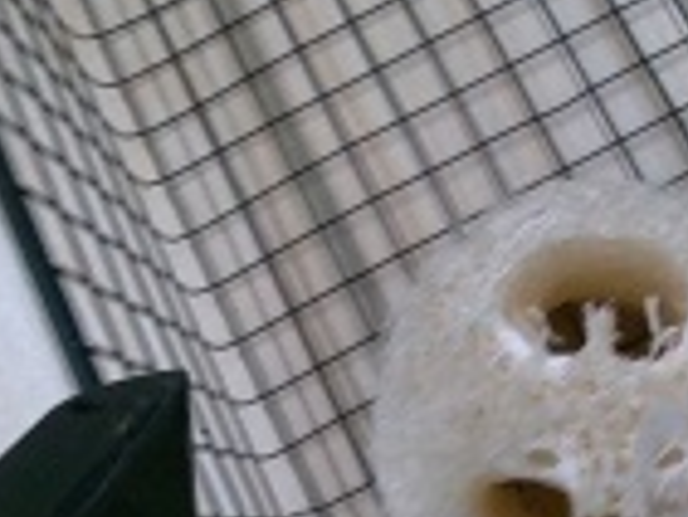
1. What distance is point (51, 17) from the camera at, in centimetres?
It's about 25.5 centimetres away.
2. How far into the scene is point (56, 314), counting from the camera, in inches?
It's about 5.9 inches away.
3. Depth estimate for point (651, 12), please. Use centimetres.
Approximately 22.7 centimetres.
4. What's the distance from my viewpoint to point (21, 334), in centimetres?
About 23.8 centimetres.
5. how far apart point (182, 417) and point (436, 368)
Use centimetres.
Close to 5.2 centimetres.
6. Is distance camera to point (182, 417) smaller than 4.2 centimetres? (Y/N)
N
